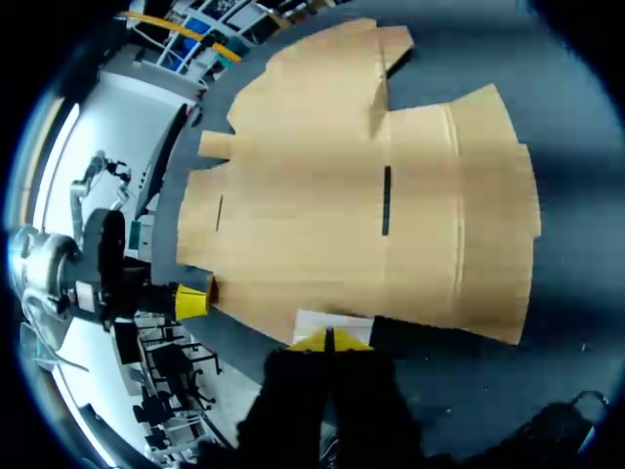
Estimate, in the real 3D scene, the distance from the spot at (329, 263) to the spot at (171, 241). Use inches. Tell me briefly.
That's roughly 15 in.
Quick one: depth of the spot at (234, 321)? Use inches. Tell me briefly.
Looks like 7 in.
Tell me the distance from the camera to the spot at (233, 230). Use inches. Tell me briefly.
Its depth is about 8 in.
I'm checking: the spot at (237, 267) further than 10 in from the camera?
nope
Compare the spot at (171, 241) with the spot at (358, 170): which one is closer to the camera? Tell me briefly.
The spot at (358, 170) is the nearer one.
